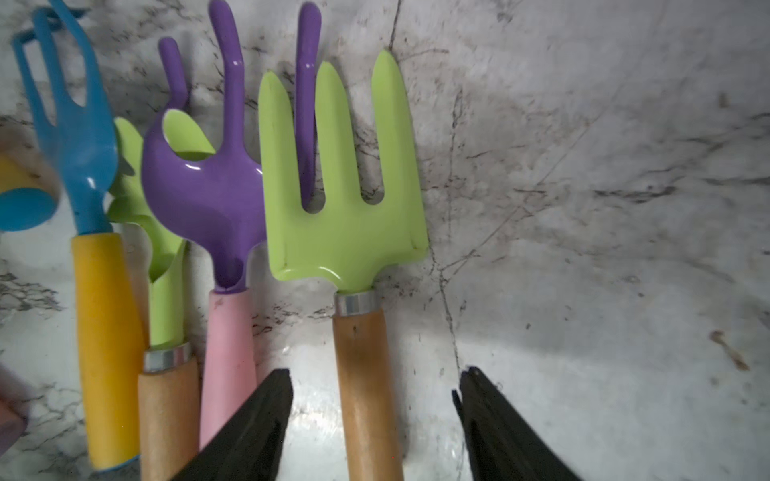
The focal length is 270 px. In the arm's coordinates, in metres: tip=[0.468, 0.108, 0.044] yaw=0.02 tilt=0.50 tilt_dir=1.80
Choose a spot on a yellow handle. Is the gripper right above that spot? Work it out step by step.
Yellow handle: pixel (110, 338)
Where the gripper would land: (380, 369)
Offset right in the image ≈ -0.128 m
Offset up in the image ≈ 0.004 m
Image right, in the arm's axes = (cos(yaw), sin(yaw)) = (cos(0.02), sin(0.02)) = (1.000, 0.020)
Image up, in the arm's axes = (-sin(yaw), cos(yaw)) = (-0.020, 1.000)
Move = offset right × image right + offset up × image up = -0.128 × (1.000, 0.020) + 0.004 × (-0.020, 1.000) = (-0.128, 0.001) m
Target = tip + move = (0.468, 0.108) + (-0.128, 0.001) = (0.340, 0.109) m
Length of the move = √((-0.128)² + 0.001²) = 0.128 m
Lined up (within 0.02 m)? 0.128 ≥ 0.02, so no
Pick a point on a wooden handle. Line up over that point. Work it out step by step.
Wooden handle: pixel (373, 448)
Where the gripper would land: (380, 369)
Offset right in the image ≈ -0.003 m
Offset up in the image ≈ -0.029 m
Image right, in the arm's axes = (cos(yaw), sin(yaw)) = (cos(0.02), sin(0.02)) = (1.000, 0.020)
Image up, in the arm's axes = (-sin(yaw), cos(yaw)) = (-0.020, 1.000)
Move = offset right × image right + offset up × image up = -0.003 × (1.000, 0.020) + (-0.029) × (-0.020, 1.000) = (-0.002, -0.029) m
Target = tip + move = (0.468, 0.108) + (-0.002, -0.029) = (0.466, 0.079) m
Length of the move = √((-0.002)² + (-0.029)²) = 0.029 m
Lined up before moving (within 0.02 m)? 0.029 ≥ 0.02, so no
